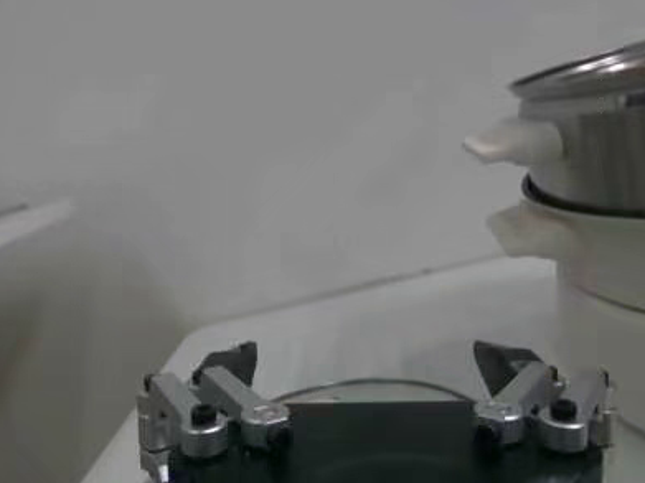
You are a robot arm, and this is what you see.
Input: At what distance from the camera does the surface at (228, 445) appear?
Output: Approximately 0.158 m
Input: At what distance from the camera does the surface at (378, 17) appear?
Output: Approximately 0.612 m
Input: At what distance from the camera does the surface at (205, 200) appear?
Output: Approximately 0.682 m
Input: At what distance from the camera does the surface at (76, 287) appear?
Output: Approximately 0.726 m
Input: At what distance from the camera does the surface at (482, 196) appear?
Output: Approximately 0.653 m
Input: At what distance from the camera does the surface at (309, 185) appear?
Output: Approximately 0.667 m
